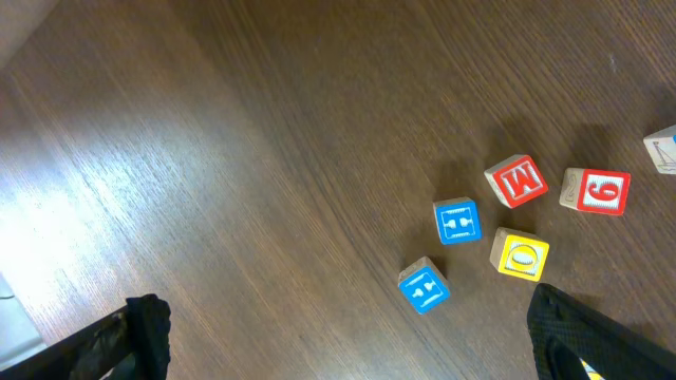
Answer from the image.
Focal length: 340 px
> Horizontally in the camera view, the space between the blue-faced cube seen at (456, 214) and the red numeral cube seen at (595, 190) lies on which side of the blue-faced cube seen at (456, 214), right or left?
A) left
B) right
B)
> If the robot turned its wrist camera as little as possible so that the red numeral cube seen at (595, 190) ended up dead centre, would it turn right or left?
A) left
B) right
B)
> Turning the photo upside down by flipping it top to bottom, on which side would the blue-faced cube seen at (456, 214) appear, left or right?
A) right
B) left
A)
